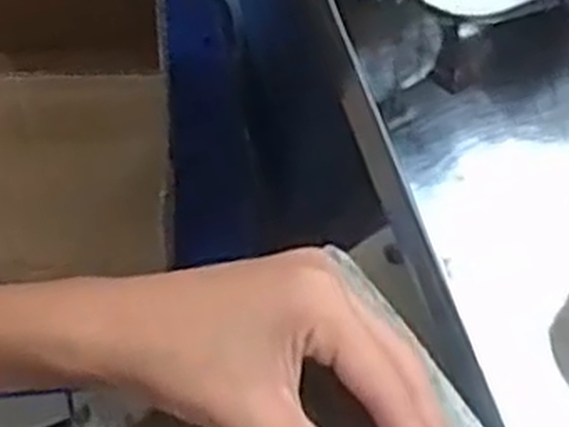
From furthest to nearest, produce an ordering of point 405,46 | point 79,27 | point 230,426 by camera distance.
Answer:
point 79,27 → point 405,46 → point 230,426

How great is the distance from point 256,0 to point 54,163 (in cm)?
47.5

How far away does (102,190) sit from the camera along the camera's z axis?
0.840 metres

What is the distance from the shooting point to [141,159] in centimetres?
80.6

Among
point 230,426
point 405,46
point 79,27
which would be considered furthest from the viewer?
point 79,27

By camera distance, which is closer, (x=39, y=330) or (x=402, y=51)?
(x=39, y=330)

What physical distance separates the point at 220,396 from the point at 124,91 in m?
0.396

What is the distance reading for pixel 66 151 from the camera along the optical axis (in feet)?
2.582

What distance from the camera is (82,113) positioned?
0.736 metres

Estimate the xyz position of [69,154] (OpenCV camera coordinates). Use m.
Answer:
(-0.178, -0.048, 0.793)

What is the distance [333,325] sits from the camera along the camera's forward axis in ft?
1.192

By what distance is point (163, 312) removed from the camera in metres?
0.372

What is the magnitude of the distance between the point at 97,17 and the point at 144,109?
36.2 centimetres

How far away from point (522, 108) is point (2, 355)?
12.26 inches

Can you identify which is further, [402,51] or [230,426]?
[402,51]

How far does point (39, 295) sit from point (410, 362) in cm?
14.6

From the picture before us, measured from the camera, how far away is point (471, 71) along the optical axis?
1.565 feet

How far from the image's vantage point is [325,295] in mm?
365

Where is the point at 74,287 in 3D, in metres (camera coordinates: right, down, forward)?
(-0.084, 0.030, 0.390)

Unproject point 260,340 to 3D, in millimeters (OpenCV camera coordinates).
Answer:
(-9, 46, 362)

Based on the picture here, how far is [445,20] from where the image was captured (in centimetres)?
45.3

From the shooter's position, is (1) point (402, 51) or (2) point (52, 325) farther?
(1) point (402, 51)
